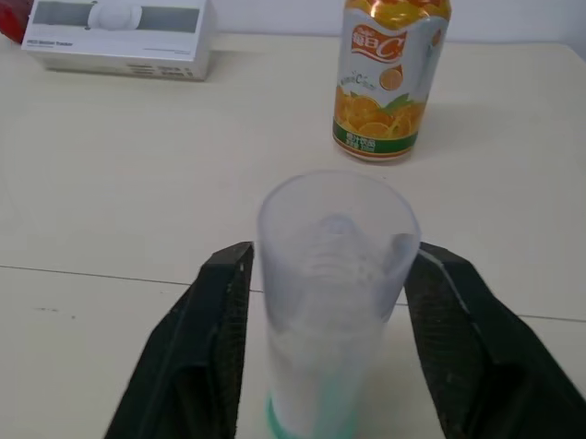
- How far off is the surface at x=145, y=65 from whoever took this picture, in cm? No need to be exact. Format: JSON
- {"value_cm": 37}
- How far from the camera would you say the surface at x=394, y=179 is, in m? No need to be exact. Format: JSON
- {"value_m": 0.27}
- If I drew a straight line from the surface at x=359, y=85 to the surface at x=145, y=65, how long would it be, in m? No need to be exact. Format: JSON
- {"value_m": 0.24}
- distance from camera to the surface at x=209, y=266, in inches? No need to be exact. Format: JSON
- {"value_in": 3}
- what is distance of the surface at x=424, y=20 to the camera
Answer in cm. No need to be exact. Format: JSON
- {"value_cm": 21}
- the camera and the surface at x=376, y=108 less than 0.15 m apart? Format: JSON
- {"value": false}
